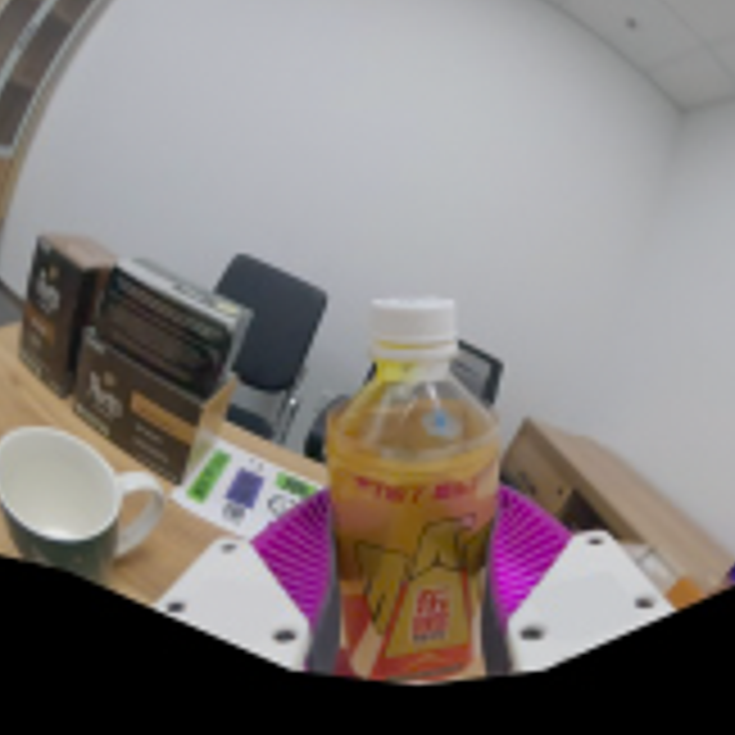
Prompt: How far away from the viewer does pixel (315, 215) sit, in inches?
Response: ~56.0 in

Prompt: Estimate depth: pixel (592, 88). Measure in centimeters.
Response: ~130.5 cm

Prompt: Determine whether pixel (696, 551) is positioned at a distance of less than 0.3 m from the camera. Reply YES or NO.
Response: NO

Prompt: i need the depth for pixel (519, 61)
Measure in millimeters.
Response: ~1262 mm

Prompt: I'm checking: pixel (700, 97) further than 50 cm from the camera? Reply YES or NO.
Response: YES

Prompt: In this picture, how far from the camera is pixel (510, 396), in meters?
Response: ~1.700 m

